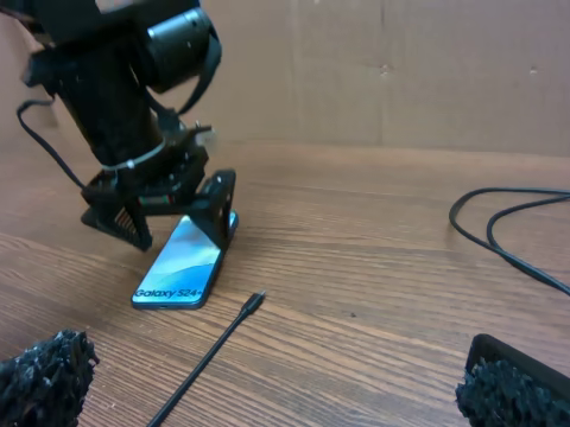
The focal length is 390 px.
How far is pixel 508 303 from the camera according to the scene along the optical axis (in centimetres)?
31.9

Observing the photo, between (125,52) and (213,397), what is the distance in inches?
10.31

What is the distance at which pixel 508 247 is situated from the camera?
378 mm

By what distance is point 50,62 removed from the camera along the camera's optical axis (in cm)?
26.3

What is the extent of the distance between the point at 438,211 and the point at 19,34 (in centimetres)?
107.2

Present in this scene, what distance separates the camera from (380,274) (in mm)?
367

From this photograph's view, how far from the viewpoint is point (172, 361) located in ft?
1.020

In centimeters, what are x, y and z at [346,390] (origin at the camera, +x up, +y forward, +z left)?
(-12.5, 27.1, -4.3)

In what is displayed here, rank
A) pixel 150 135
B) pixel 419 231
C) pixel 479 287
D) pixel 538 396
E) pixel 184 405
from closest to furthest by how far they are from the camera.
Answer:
pixel 538 396 → pixel 184 405 → pixel 150 135 → pixel 479 287 → pixel 419 231

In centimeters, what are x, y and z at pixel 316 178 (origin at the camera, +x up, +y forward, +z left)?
(5.1, 55.7, -4.6)

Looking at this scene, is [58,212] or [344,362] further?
[58,212]

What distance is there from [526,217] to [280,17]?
450mm

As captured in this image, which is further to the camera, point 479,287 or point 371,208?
point 371,208

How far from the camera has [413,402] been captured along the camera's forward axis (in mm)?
257

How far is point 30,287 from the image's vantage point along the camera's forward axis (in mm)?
421

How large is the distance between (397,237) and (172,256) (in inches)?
9.60

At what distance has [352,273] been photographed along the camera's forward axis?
374mm

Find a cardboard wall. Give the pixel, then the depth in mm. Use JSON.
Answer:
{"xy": [439, 71], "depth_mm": 536}
